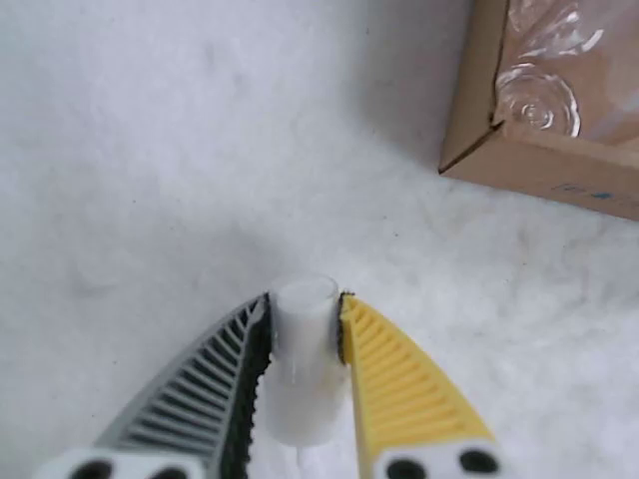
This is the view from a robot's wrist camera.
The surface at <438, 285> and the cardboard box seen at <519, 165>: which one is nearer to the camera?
the cardboard box seen at <519, 165>
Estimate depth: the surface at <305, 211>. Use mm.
about 166 mm
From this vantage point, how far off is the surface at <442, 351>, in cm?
about 15.8 cm
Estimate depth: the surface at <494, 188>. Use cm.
about 16.3 cm
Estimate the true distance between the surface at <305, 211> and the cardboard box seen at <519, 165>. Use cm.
about 7.4 cm
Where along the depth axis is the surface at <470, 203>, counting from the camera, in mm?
about 164 mm
